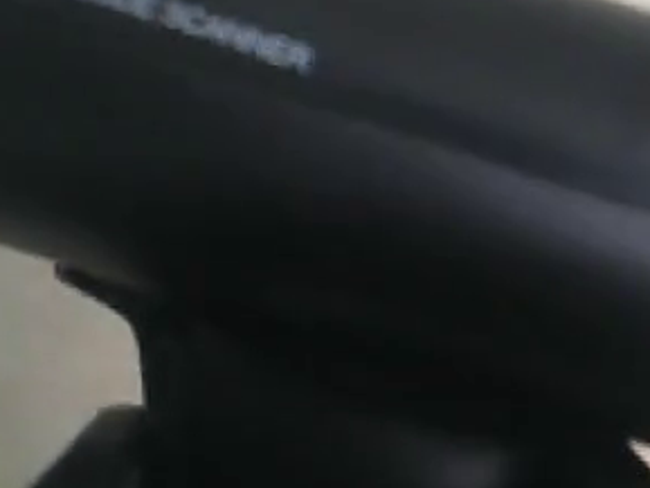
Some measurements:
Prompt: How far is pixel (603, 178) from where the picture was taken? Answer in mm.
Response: 87 millimetres

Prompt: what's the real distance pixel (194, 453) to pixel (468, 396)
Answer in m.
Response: 0.026 metres

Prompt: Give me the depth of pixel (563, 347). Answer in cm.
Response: 9.1 centimetres

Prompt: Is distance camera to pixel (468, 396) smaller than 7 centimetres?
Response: no

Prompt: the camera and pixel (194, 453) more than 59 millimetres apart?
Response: yes

